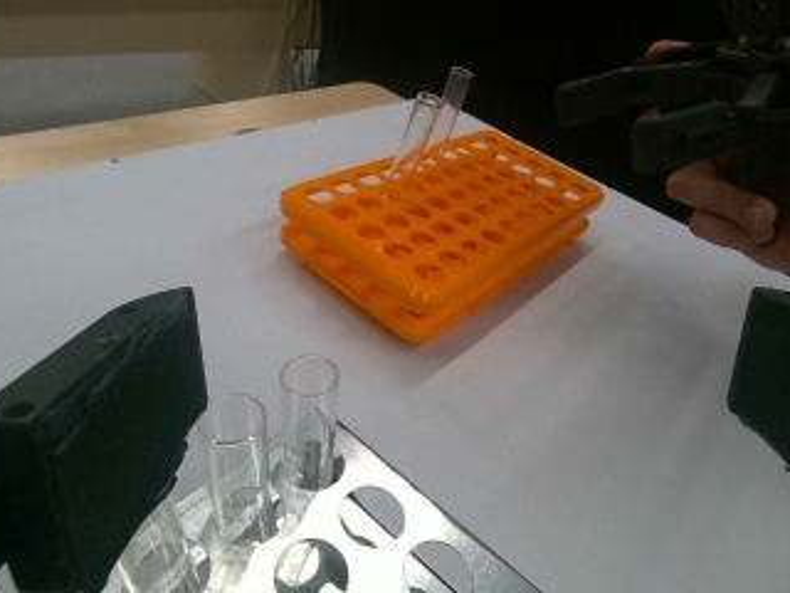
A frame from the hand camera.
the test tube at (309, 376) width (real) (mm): 13
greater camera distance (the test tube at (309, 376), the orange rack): orange rack
